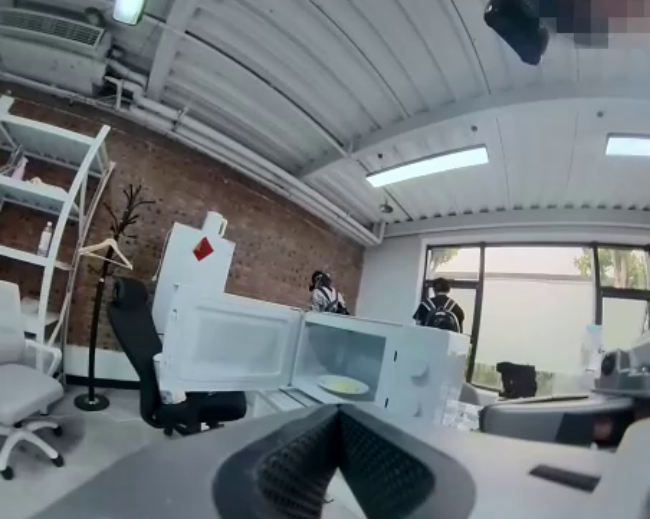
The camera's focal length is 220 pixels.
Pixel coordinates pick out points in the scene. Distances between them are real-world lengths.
Straight-line distance, point <170, 363> to point <240, 111>: 2.2m.
Looking through the camera, point <240, 111> is about 1.8m away.
From the look of it, point <278, 397> is 0.5m from the camera.
The depth of point <440, 226> is 2.8m.
Point <463, 298> is farther from the camera than point <170, 363> by 2.3m.
Looking through the camera, point <449, 186> is about 2.3m away.
